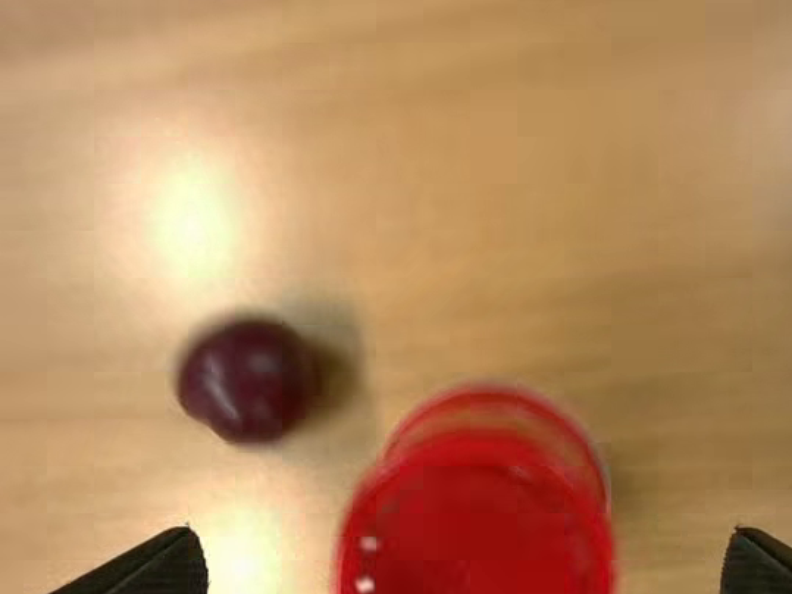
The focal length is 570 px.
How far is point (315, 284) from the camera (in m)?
0.251
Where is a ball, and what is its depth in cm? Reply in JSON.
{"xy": [246, 378], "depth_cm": 20.6}
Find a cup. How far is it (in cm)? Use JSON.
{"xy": [478, 560], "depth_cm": 11.8}
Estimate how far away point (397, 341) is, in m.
0.245
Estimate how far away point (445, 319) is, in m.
0.244
